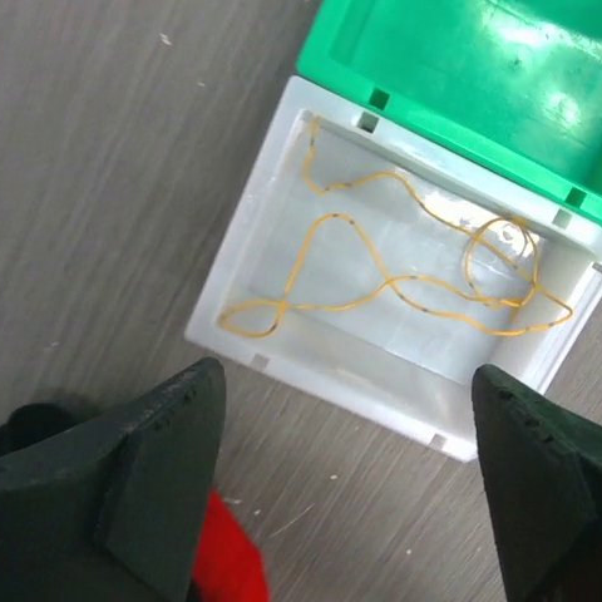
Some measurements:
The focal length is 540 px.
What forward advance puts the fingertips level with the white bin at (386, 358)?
roughly 9.7 cm
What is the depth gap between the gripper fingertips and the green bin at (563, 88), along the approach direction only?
roughly 18.6 cm
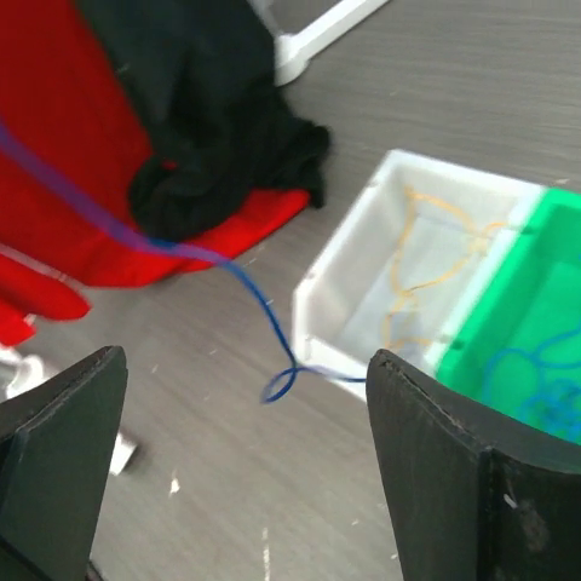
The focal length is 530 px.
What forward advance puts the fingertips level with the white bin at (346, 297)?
roughly 19.8 cm
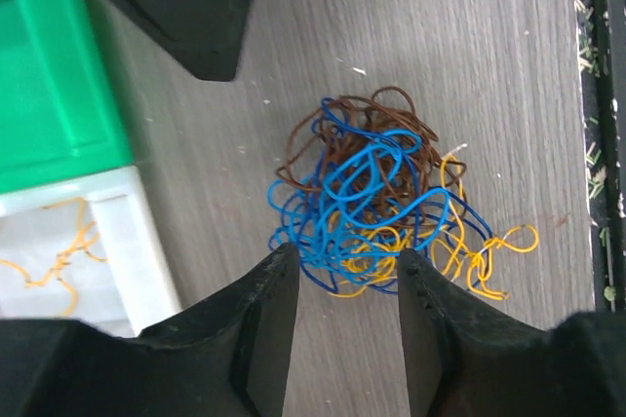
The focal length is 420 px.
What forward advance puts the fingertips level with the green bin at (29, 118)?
roughly 13.6 cm
